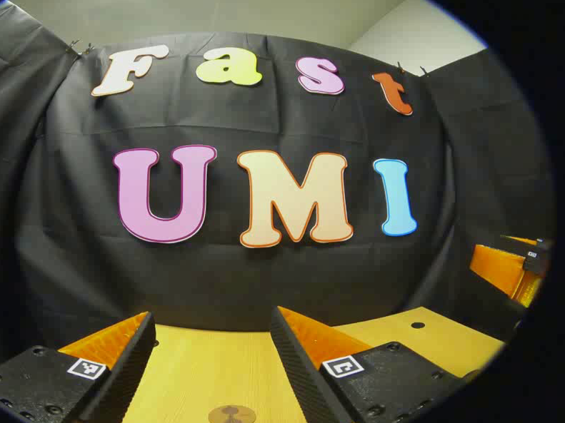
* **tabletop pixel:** x=200, y=372
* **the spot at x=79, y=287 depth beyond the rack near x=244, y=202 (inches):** No rack in this image
